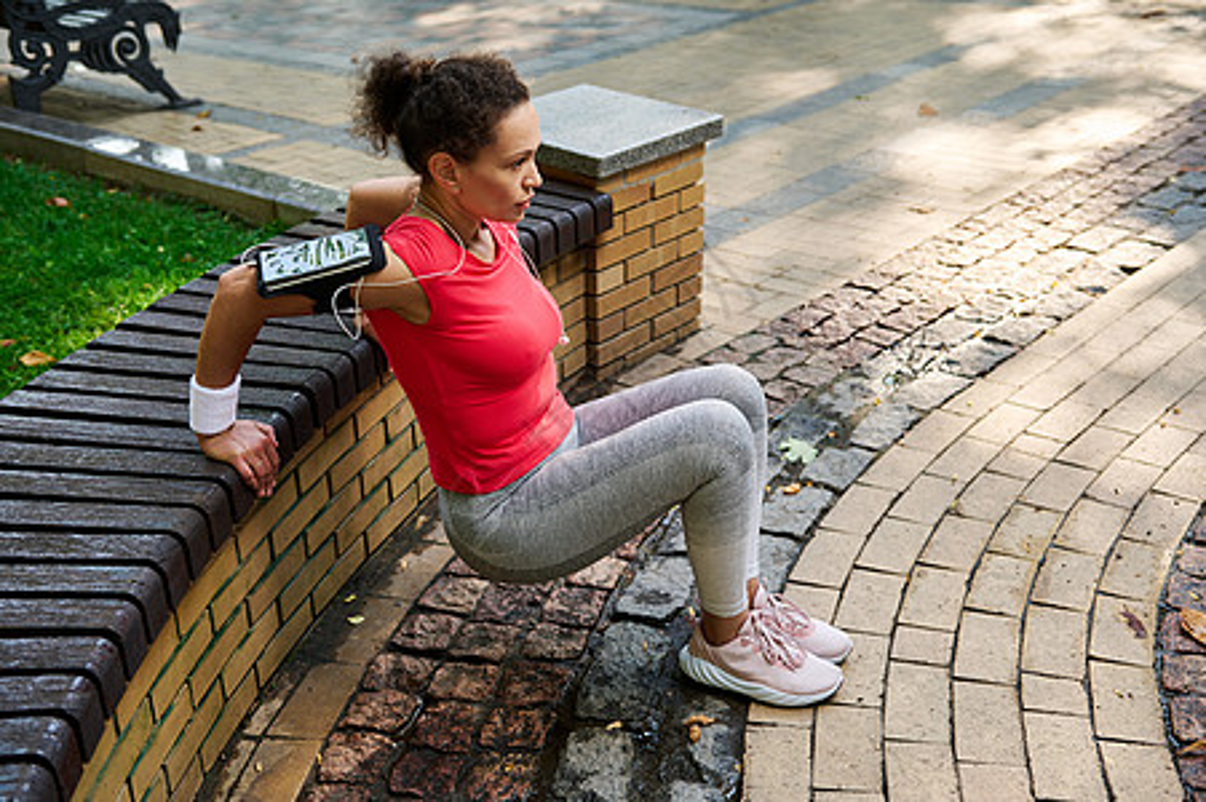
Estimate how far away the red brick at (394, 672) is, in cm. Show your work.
Edge pixels: (366, 671), (431, 675)
Physical size ≈ 16.0 cm
Apparent size = √((431 - 366)² + (675 - 671)²) = 65 px
Focal length ≈ 1290 px
Distance from the camera = focal length · physical size / apparent size = 1290 · 16.0 / 65 = 317.5 cm
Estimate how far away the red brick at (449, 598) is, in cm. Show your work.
Edge pixels: (418, 603), (489, 584)
Physical size ≈ 19.9 cm
Apparent size = √((489 - 418)² + (603 - 584)²) = 73 px
Distance from the camera = focal length · physical size / apparent size = 1290 · 19.9 / 73 = 351.7 cm
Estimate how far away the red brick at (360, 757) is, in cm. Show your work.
Edge pixels: (326, 748), (397, 750)
Physical size ≈ 16.1 cm
Apparent size = √((397 - 326)² + (750 - 748)²) = 71 px
Distance from the camera = focal length · physical size / apparent size = 1290 · 16.1 / 71 = 292.5 cm
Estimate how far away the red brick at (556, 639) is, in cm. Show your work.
Edge pixels: (525, 639), (588, 644)
Physical size ≈ 16.0 cm
Apparent size = √((588 - 525)² + (644 - 639)²) = 63 px
Distance from the camera = focal length · physical size / apparent size = 1290 · 16.0 / 63 = 327.6 cm
